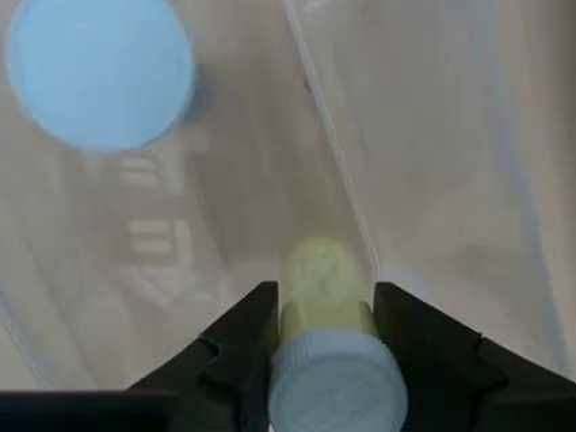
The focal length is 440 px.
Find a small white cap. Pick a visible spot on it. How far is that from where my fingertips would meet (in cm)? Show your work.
Where the fingertips would meet: at (333, 299), depth: about 10.9 cm
Small white cap: at (339, 390), depth: about 7.4 cm
Forward = object depth - fingertip depth = 7.4 - 10.9 = -3.5 cm
Right of the fingertips: about -0.2 cm
Down from the fingertips: about 0.9 cm
Total distance = sqrt(forward^2 + right^2 + down^2) = sqrt((-3.5)^2 + (-0.2)^2 + 0.9^2) = 3.6 cm
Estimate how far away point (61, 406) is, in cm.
3.4
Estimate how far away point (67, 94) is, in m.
0.08
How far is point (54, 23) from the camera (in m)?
0.08
